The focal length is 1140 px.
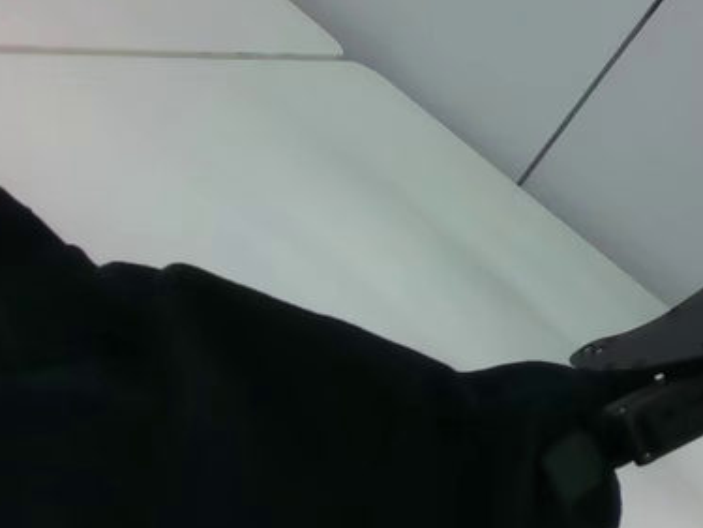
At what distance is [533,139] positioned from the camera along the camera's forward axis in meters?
0.878

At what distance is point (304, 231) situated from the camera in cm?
57.4

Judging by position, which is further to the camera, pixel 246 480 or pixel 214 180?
pixel 214 180

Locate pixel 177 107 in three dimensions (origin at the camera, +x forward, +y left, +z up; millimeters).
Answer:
(608, 92, 83)

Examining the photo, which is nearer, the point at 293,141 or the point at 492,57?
the point at 293,141

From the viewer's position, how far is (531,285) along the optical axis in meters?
0.701

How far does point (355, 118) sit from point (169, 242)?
310 mm

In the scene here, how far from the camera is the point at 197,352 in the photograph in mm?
395

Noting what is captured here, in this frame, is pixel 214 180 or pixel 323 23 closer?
pixel 214 180

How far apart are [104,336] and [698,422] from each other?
208 mm

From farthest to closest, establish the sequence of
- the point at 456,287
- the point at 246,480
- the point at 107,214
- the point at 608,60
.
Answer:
the point at 608,60
the point at 456,287
the point at 107,214
the point at 246,480

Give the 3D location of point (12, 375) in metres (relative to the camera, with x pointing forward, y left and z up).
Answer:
(0.343, 0.100, -0.033)

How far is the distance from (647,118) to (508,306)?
0.867 ft

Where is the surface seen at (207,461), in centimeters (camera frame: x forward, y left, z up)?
(35.5, 4.4, -6.1)

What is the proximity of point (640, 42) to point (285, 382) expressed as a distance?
1.740 ft

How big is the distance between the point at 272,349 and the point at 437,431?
0.217ft

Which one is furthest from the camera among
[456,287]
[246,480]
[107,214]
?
[456,287]

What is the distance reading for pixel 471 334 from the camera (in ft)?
1.931

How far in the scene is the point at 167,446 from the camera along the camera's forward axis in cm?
35.2

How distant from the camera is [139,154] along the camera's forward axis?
0.537m

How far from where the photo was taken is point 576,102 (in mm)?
858

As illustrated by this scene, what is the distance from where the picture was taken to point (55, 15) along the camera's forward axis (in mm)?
612

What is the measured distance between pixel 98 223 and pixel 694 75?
51.6 cm
